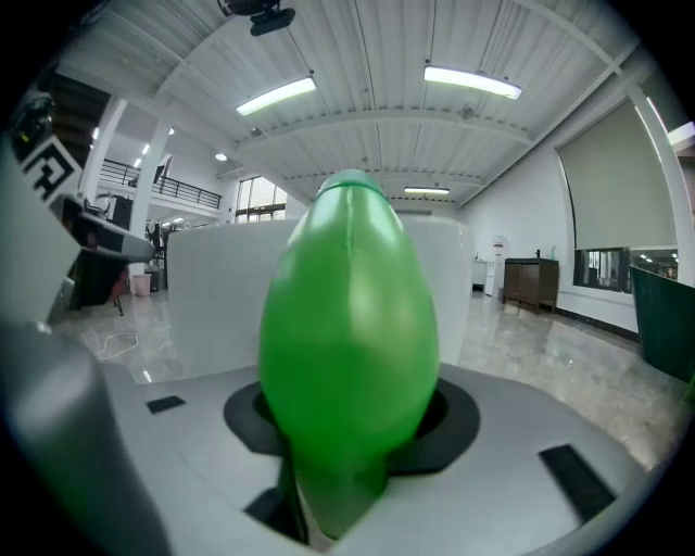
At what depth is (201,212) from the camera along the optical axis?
6347 mm

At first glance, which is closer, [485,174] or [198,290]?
[198,290]

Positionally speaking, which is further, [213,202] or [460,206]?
[213,202]

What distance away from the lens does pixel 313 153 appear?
10.915ft

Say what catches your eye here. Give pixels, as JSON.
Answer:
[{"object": "bottle", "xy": [349, 325]}]

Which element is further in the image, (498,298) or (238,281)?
(498,298)

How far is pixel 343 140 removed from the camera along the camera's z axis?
2862 mm

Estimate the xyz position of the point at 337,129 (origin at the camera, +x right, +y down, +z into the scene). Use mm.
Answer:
(-217, -2758, 2538)

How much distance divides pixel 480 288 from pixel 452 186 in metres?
3.058

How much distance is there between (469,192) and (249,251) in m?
5.913

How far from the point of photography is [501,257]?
2.887 meters

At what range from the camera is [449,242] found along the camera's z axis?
215 millimetres

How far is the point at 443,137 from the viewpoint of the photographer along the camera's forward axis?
2.341 metres

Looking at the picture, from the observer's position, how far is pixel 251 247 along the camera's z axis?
0.276m

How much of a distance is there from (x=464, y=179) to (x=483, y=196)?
788 millimetres

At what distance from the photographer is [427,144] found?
267.8 centimetres

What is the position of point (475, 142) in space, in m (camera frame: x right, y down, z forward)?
(2.484, -2.571, 2.204)

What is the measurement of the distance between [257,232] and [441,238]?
0.304 metres
